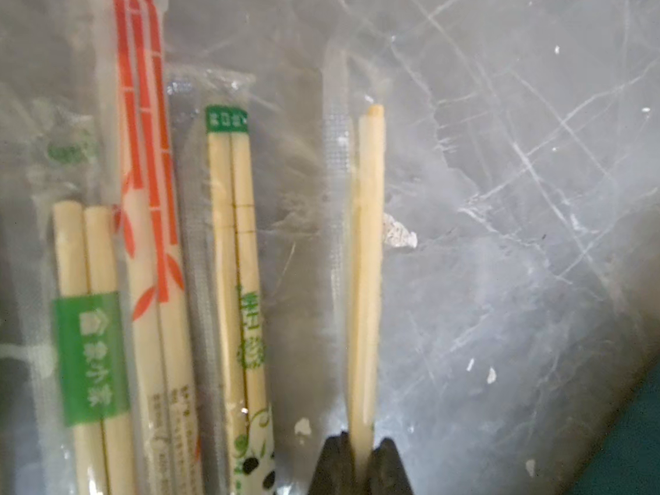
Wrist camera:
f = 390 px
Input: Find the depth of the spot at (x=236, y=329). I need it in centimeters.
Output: Approximately 10.1 cm.
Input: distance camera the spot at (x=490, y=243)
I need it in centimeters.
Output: Its depth is about 12.5 cm.
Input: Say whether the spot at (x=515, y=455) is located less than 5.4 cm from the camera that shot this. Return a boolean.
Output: false
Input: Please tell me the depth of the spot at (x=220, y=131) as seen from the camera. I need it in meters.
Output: The camera is 0.097 m from the spot at (x=220, y=131).
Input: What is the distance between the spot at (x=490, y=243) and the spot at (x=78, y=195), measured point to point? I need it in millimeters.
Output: The distance is about 115 mm.
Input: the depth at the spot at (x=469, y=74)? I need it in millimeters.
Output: The spot at (x=469, y=74) sits about 120 mm away.
